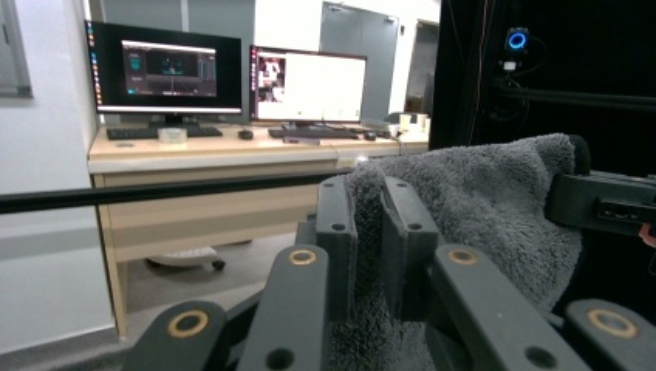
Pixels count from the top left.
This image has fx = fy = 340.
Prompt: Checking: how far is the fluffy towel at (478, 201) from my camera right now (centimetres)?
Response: Approximately 14.9 cm.

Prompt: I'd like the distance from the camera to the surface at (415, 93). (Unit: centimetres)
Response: Somewhere near 574.1 cm.

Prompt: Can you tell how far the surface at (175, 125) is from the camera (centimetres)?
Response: Around 157.7 cm.

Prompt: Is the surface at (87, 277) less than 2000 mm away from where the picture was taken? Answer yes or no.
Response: Yes.

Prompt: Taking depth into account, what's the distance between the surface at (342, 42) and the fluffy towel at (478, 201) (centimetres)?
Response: I get 511.1 cm.

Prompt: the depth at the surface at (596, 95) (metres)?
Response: Close to 1.107 m.

